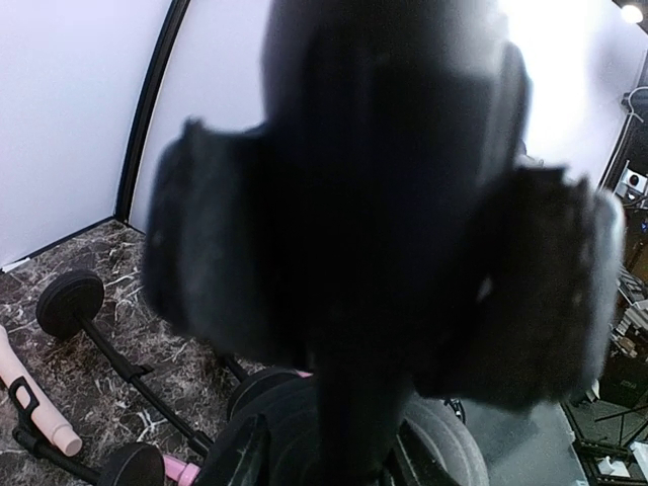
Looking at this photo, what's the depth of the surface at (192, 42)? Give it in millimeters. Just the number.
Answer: 640
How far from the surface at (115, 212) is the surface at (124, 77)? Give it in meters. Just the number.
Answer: 0.342
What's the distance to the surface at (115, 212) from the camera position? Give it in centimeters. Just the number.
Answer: 77.7
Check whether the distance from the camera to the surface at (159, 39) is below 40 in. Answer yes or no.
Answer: Yes.
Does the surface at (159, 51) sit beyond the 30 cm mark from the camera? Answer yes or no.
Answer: Yes.
